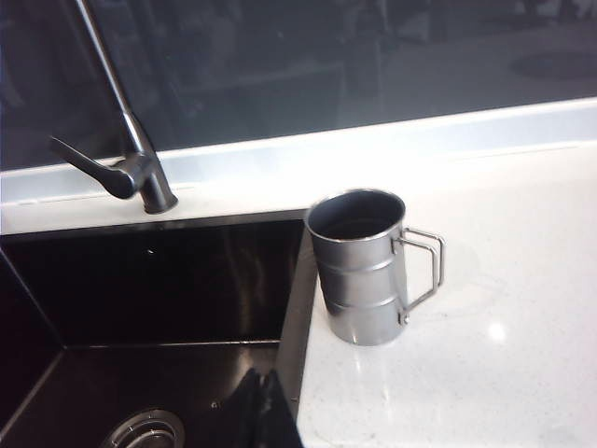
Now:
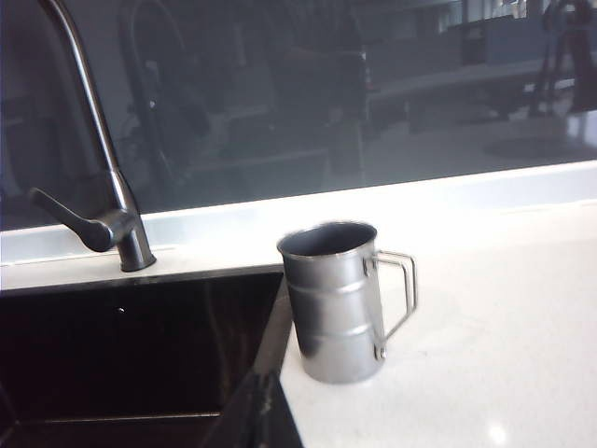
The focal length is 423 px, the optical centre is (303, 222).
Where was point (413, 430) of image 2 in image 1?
[434, 395]
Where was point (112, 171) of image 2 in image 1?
[125, 113]
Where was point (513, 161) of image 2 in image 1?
[546, 94]
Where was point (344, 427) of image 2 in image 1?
[370, 389]
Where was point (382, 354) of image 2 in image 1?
[406, 319]
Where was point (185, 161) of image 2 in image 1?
[198, 96]
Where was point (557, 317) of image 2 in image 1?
[576, 279]
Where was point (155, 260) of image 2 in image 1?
[177, 201]
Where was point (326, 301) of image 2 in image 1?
[354, 277]
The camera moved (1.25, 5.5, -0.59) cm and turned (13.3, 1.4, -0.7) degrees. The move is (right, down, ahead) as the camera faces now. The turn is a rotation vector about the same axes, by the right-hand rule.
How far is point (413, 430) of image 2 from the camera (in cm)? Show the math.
Match in image 1: (434, 395)
Lens distortion: small
With the camera's turn undone = (434, 395) rotated by (-13.3, -1.4, 0.7) degrees = (437, 524)
Disparity in y = 524 - 430 = 94 px
Pixels from centre = 524 - 222 = 302 px
Depth = (focal length * move down - pixels from centre * move ahead) / disparity = (423 * 5.5 - 302 * (-0.59)) / 94 = (2326.5 - (-178.18)) / 94 = 2504.68 / 94 = 26.6 cm
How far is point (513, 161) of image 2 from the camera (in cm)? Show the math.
Match in image 1: (546, 94)
Lens distortion: small
With the camera's turn undone = (546, 94) rotated by (-13.3, -1.4, 0.7) degrees = (524, 200)
Disparity in y = 200 - 161 = 39 px
Pixels from centre = 200 - 222 = -22 px
Depth = (focal length * move down - pixels from centre * move ahead) / disparity = (423 * 5.5 - (-22) * (-0.59)) / 39 = (2326.5 - 12.98) / 39 = 2313.52 / 39 = 59.3 cm
